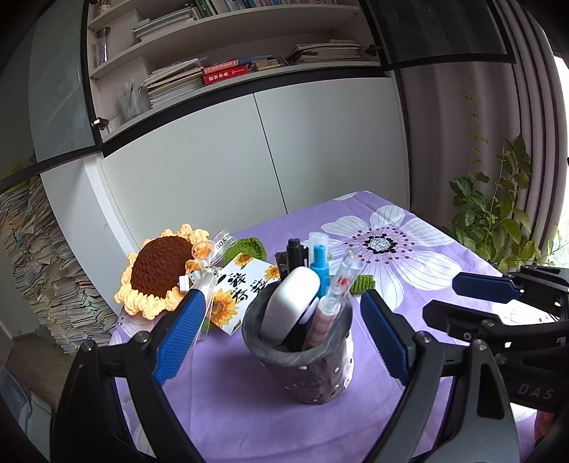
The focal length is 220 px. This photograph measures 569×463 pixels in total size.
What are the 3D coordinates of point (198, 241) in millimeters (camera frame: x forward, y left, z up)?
(357, 151, -15)

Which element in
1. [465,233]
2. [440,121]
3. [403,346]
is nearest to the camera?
[403,346]

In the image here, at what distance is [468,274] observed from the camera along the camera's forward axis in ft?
0.39

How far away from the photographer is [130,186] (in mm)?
526

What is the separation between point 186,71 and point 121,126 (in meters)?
0.26

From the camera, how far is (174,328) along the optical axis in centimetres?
7.6

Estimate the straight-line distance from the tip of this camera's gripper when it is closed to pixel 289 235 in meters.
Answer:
0.27

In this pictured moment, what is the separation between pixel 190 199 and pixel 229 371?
52.7 centimetres

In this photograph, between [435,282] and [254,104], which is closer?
[435,282]

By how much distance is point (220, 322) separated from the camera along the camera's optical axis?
221 mm

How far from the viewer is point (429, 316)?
10.6 cm

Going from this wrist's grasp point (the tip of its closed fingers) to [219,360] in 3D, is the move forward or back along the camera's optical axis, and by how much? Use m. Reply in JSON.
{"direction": "forward", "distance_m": 0.073}

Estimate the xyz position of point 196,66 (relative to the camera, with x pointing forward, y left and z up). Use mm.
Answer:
(490, 277, 518)

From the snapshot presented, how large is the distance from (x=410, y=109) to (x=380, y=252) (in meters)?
0.72

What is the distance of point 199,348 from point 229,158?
1.665 ft

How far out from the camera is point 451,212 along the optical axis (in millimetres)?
652

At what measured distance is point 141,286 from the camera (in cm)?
27.5

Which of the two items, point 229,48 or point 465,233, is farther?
point 229,48

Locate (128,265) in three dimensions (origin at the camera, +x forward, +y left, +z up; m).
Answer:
(0.560, 0.502, -0.103)

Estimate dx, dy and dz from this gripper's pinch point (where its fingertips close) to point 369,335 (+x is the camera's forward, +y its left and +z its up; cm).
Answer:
(5.9, -8.4, -6.8)

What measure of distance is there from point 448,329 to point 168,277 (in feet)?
1.07

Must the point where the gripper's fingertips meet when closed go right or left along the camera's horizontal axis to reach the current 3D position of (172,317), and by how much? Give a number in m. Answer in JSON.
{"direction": "left", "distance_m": 0.050}

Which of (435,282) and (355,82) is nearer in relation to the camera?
(435,282)

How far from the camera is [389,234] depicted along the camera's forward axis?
1.067 ft

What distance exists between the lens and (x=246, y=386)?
0.562 ft

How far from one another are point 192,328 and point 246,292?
16.4 cm

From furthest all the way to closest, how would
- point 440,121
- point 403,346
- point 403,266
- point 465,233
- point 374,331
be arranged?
1. point 440,121
2. point 465,233
3. point 403,266
4. point 374,331
5. point 403,346
